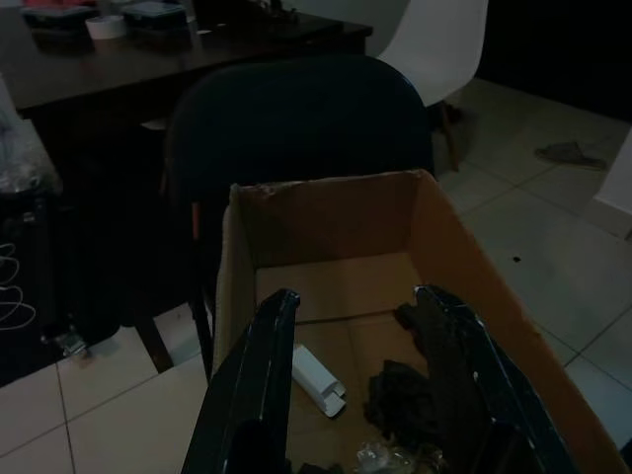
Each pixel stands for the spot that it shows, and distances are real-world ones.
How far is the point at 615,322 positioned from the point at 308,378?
3.267ft

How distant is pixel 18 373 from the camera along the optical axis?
102.6 centimetres

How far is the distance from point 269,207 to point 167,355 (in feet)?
1.912

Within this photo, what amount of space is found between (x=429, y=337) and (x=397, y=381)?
0.409m

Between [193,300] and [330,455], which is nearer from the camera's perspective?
[330,455]

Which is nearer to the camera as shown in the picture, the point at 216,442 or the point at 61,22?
the point at 216,442

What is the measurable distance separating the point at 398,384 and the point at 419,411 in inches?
1.42

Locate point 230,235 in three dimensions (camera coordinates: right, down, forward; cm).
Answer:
(-11.8, -0.3, 52.7)

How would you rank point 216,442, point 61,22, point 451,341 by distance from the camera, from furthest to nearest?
point 61,22
point 451,341
point 216,442

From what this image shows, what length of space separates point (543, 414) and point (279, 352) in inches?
1.88

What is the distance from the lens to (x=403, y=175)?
25.01 inches

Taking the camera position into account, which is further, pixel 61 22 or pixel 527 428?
pixel 61 22

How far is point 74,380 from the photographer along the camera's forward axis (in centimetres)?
101.2

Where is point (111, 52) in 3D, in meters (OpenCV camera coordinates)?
(-0.413, -0.364, 0.790)

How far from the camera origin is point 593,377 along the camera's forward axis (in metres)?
0.983

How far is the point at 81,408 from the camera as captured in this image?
955mm

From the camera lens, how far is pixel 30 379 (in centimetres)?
102.0

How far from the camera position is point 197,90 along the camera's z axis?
576mm

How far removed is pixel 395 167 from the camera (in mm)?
647

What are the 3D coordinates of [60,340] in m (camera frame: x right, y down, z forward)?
(-0.649, 0.253, 1.004)

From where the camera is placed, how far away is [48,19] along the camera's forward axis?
911 mm

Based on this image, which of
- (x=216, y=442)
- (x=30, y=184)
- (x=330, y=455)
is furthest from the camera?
(x=30, y=184)

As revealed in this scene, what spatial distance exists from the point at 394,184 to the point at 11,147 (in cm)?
139.4
